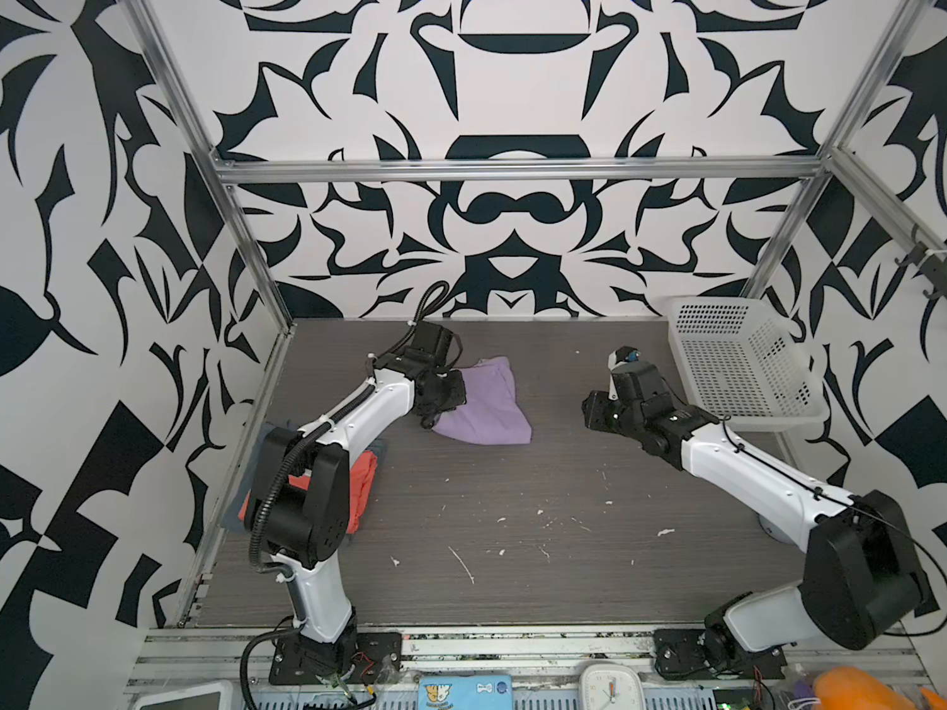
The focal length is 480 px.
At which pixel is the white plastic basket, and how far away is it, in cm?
(740, 366), 113.9 cm
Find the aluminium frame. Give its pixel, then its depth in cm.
(828, 167), 91.4 cm
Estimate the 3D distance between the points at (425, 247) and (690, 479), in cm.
78.3
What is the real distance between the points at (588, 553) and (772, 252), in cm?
80.0
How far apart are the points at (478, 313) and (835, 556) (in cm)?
96.6
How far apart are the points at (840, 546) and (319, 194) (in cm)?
103.8
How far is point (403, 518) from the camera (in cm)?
90.8
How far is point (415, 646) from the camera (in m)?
0.766
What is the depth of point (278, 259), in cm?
114.5
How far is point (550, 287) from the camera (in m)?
1.215
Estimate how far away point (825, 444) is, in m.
0.958
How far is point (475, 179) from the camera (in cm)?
99.7
